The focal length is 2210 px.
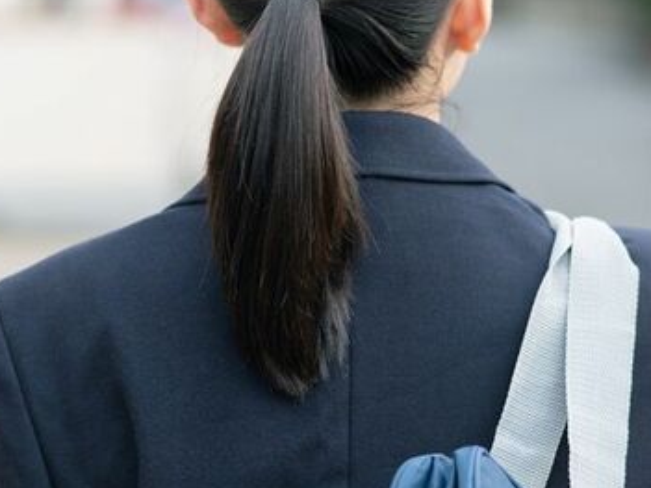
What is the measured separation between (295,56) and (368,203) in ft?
0.43

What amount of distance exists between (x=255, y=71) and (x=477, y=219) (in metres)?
0.19

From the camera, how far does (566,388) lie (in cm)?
145

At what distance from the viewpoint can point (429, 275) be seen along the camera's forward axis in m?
1.52

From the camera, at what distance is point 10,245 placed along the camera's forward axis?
15.2 m

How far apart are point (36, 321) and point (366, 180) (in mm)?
245

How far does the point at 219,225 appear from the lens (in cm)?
149

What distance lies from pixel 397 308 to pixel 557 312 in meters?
0.11

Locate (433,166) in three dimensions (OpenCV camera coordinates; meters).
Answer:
(0.08, -0.05, 1.55)

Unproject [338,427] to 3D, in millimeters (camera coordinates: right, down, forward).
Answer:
(9, 125, 1505)

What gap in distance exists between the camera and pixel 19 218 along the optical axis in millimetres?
15923

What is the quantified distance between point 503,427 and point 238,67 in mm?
296

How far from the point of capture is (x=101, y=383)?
1539 mm

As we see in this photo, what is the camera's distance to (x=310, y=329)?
1.48 m

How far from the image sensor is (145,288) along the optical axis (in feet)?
5.05

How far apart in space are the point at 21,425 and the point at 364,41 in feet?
1.16

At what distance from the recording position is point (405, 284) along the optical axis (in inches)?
59.9

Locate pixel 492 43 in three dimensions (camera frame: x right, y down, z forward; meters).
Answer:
(2.24, -2.70, 29.72)
